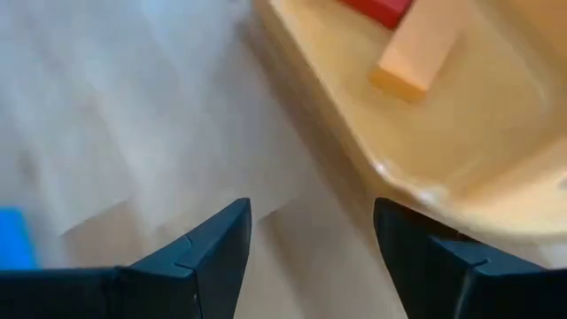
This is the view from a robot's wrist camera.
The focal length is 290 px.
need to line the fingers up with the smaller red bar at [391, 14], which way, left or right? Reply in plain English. Compared with the jaws, the smaller red bar at [391, 14] is off to the right.
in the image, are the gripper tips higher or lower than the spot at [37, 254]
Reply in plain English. In the image, the gripper tips appear higher than the spot at [37, 254].
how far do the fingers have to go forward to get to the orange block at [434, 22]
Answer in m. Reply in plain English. The along-axis distance from the fingertips to the orange block at [434, 22] works out to 0.086 meters.
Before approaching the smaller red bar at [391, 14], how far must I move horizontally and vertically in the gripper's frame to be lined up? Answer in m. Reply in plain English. In the end effector's frame, pointing the fingers straight at the smaller red bar at [391, 14] calls for a shift of 0.047 meters right and 0.076 meters up.
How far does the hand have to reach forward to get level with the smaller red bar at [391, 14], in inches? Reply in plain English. To be level with the smaller red bar at [391, 14], the gripper must still advance 3.4 inches.
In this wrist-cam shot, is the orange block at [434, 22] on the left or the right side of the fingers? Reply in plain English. To line up with the orange block at [434, 22], the gripper must shift right.
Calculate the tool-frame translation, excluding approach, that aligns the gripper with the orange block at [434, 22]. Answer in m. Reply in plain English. In the gripper's own frame, pointing the fingers straight at the orange block at [434, 22] calls for a shift of 0.072 meters right and 0.072 meters up.
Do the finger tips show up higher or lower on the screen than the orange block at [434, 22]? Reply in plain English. The finger tips are lower in the photo.
